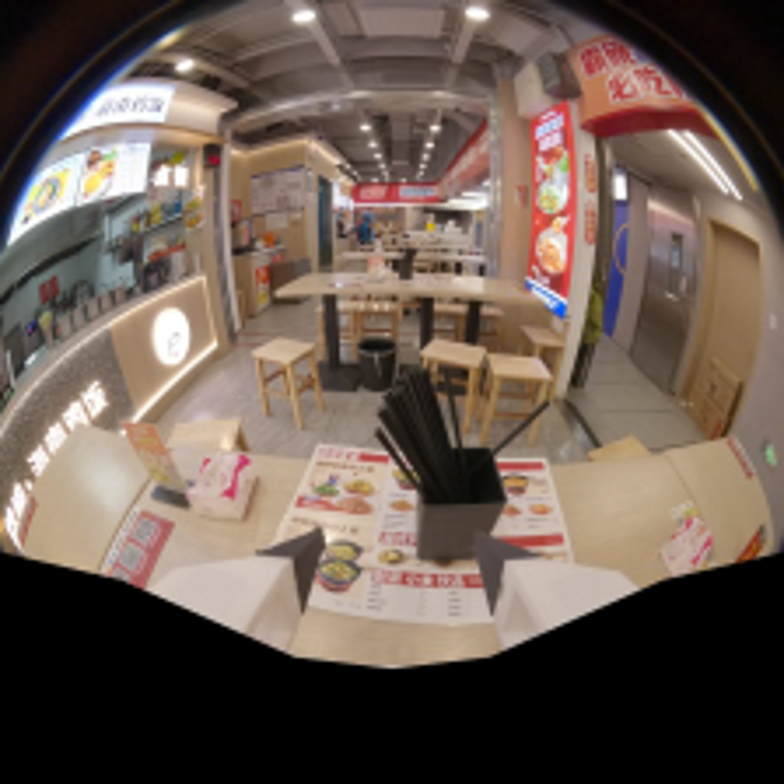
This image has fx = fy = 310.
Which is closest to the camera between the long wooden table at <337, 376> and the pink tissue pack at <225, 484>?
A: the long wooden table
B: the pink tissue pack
B
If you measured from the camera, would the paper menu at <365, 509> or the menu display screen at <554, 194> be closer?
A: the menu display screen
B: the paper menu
B
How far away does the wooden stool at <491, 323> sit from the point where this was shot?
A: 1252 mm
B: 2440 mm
B
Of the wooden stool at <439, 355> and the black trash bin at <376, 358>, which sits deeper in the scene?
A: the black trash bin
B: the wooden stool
A
